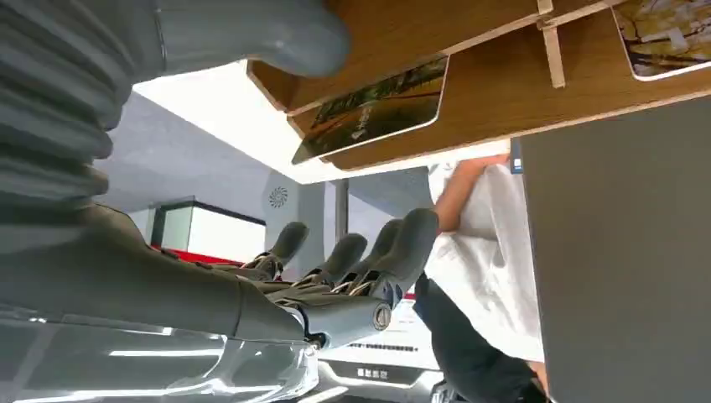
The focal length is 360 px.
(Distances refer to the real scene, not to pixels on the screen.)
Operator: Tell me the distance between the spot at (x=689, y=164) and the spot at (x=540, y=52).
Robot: 15.8 centimetres
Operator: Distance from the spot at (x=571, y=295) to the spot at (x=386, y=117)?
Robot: 16.2 centimetres
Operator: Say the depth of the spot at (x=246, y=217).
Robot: 369.7 centimetres
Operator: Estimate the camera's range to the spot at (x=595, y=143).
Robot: 24.0 centimetres
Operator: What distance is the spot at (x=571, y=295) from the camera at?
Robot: 20.1 centimetres
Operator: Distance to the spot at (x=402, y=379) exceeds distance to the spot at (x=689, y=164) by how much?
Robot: 562.8 centimetres
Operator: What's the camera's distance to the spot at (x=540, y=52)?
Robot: 12.9 centimetres
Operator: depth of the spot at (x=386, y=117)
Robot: 11.4 centimetres
